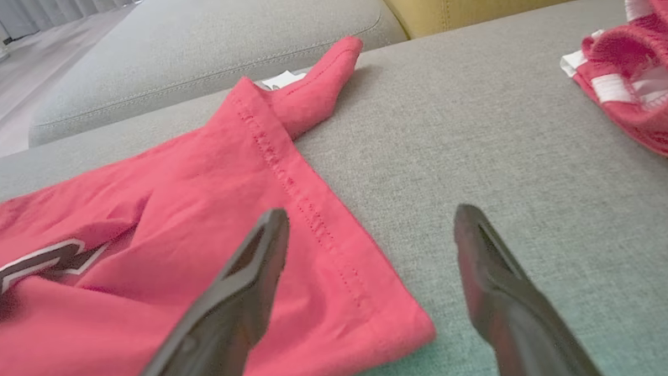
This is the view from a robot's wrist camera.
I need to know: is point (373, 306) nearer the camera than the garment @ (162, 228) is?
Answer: Yes.
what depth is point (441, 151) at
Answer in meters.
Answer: Depth: 0.205 m.
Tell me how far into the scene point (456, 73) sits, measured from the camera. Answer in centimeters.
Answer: About 27.2 cm.
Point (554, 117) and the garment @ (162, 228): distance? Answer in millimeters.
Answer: 193 mm
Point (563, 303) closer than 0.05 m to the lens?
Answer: No.
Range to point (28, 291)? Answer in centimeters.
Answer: The camera is 17.8 cm from point (28, 291).
